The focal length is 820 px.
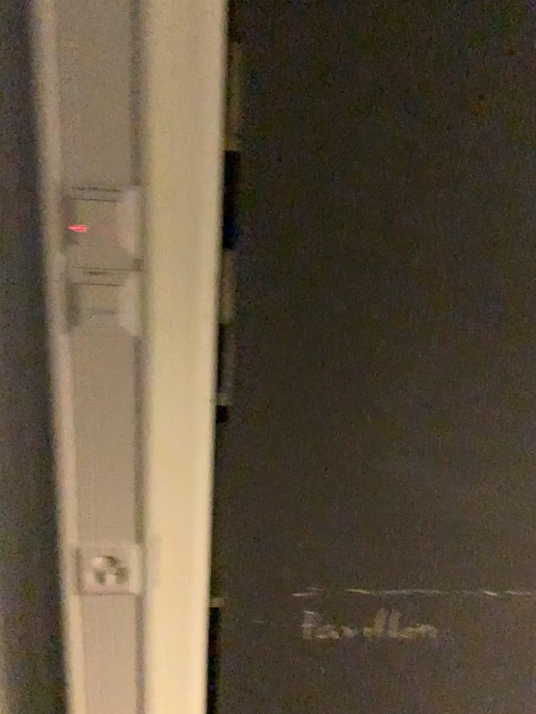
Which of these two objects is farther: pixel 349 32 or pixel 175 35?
pixel 349 32

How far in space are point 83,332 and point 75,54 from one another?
33 centimetres

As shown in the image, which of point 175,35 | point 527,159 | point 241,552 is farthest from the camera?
point 241,552

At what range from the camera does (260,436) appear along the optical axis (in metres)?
1.28

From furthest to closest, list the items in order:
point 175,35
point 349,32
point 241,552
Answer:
1. point 241,552
2. point 349,32
3. point 175,35

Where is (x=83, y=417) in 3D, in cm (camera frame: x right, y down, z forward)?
(-24, 8, 108)

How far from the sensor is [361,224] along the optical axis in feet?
3.74

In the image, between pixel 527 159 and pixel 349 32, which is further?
pixel 527 159

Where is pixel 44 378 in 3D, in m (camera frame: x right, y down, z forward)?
(-0.30, 0.03, 1.09)

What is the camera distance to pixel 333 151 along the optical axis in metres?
1.09

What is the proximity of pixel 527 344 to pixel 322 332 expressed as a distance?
31 cm

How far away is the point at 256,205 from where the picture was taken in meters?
1.11

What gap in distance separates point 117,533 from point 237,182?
0.51 m

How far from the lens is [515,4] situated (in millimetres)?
1023

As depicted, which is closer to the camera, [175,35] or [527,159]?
[175,35]

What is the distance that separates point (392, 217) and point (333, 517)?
509 mm

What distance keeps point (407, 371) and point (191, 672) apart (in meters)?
0.63

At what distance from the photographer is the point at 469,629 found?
148 cm

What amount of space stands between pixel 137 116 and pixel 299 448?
0.58m

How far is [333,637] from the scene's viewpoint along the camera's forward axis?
1.46 meters

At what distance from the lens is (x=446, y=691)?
154 cm

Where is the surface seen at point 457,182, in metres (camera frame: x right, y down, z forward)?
(0.26, -0.24, 1.12)

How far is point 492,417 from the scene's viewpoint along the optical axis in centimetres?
130
